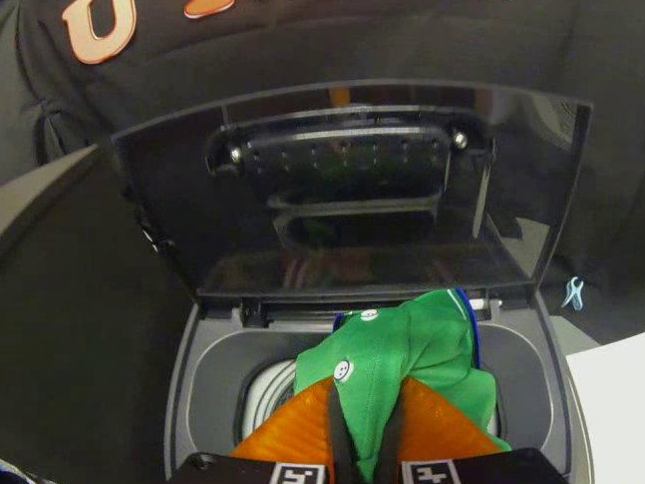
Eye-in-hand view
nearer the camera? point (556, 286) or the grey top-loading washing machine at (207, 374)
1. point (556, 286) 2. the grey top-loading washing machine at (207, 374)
2. the grey top-loading washing machine at (207, 374)

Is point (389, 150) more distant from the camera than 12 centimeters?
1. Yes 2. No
1. Yes

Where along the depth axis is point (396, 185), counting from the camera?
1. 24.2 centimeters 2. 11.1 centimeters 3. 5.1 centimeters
1. 24.2 centimeters

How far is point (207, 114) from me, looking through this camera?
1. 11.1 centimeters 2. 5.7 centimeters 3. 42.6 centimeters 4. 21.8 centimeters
4. 21.8 centimeters

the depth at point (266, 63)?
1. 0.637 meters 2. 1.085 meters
1. 0.637 meters

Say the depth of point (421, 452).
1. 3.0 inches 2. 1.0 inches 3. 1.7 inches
1. 3.0 inches

